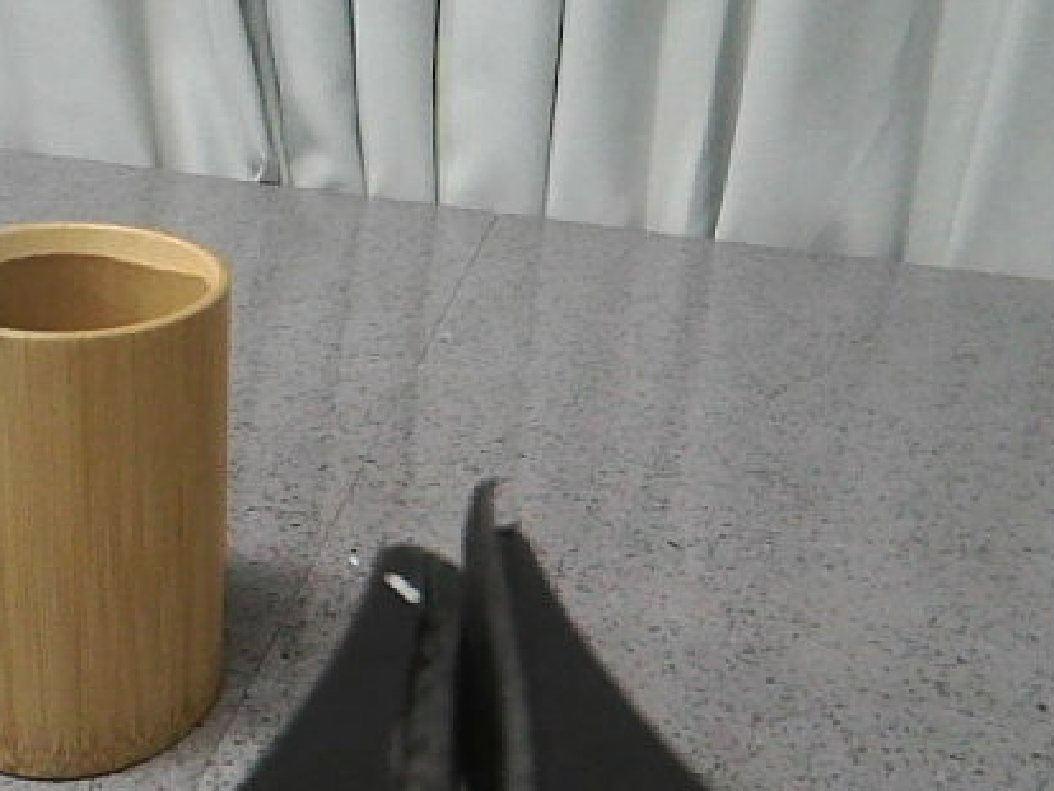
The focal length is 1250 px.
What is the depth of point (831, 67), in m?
0.739
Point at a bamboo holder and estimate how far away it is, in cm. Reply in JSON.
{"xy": [64, 347], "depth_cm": 29.1}
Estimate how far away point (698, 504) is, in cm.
48.8
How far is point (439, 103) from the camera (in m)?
0.800
